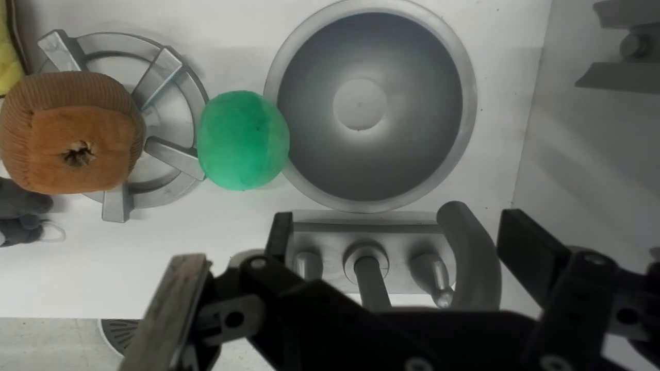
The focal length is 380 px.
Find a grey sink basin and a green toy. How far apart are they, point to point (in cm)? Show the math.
Grey sink basin: pixel (466, 97), depth ≈ 30.7 cm
Green toy: pixel (244, 140), depth ≈ 25.2 cm
Gap across the image ≈ 17.3 cm
Depth gap = 30.7 − 25.2 = 5.5 cm
Total distance = √(gap across the image² + depth gap²) = √(17.3² + 5.5²) = 18.2 cm
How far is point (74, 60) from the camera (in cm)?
26.9
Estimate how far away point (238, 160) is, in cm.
25.6
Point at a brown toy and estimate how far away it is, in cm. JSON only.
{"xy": [77, 144], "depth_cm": 22.4}
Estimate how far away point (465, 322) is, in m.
0.09
